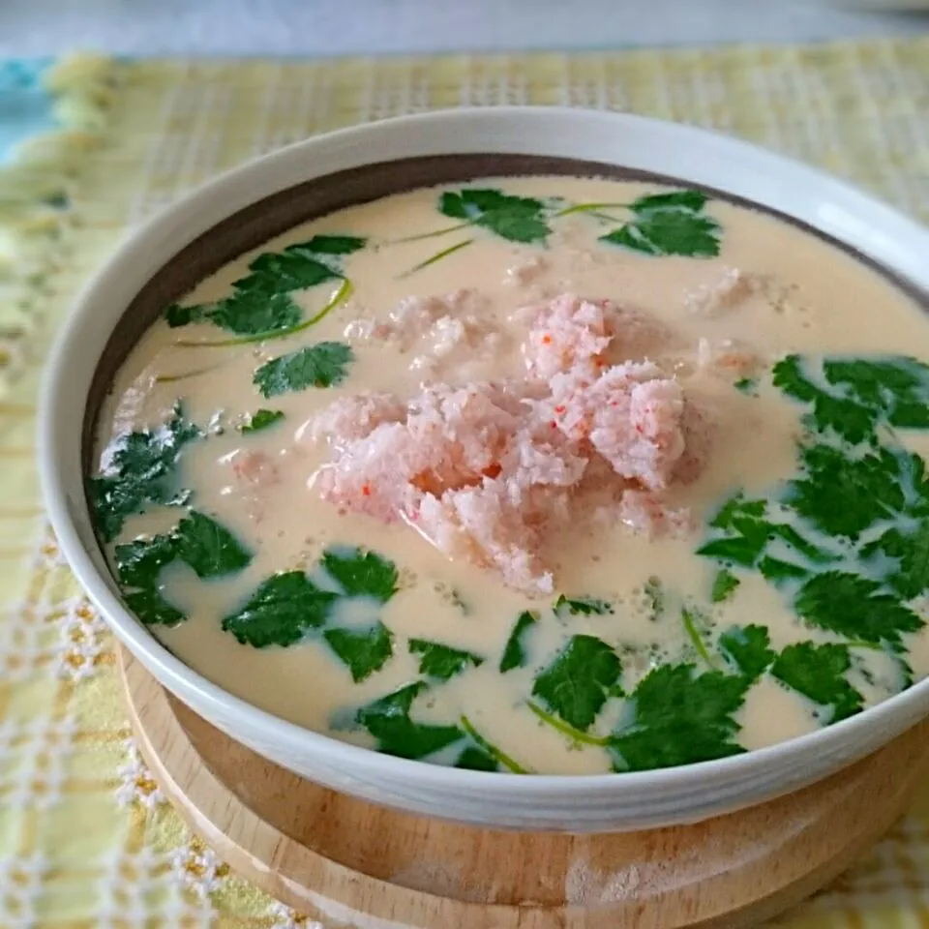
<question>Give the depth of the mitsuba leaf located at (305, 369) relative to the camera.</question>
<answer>around 39 cm</answer>
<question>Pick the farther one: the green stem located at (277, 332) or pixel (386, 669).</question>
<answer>the green stem located at (277, 332)</answer>
